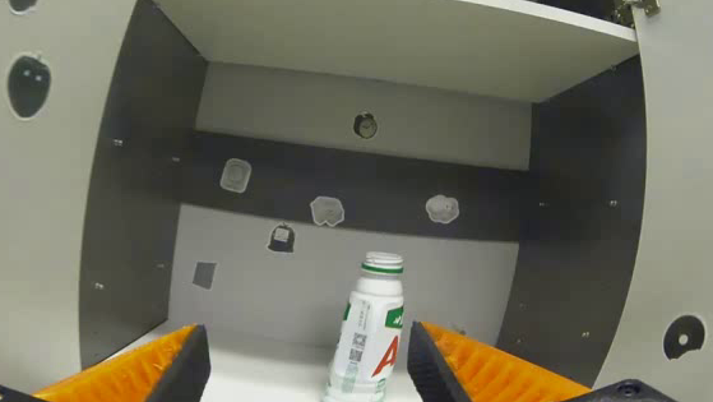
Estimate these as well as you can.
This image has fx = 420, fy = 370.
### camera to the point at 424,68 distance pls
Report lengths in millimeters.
Around 467 mm.

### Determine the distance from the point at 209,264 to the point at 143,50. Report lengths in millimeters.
I get 346 mm.

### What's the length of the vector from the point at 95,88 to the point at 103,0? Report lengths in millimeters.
Best guess: 77 mm.

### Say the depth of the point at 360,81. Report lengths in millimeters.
It's roughly 552 mm from the lens.

